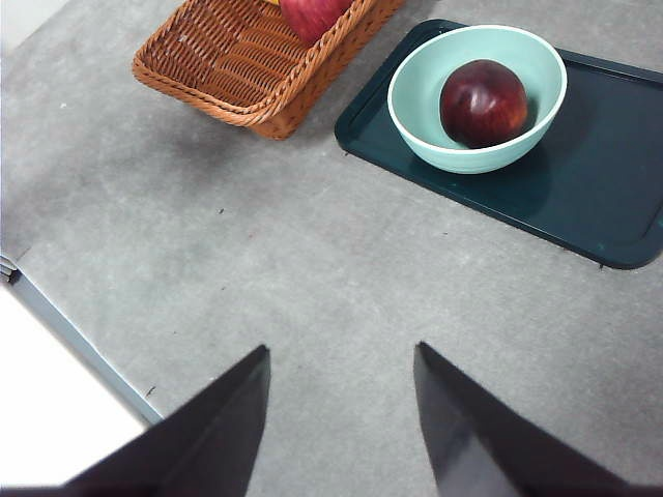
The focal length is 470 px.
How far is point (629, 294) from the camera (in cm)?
29.2
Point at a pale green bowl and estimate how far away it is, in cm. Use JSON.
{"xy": [419, 114], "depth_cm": 36.7}
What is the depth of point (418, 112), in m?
0.366
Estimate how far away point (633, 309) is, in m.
0.288
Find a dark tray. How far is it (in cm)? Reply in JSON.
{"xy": [601, 198], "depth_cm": 32.3}
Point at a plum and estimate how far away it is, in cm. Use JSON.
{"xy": [484, 104], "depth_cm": 32.0}
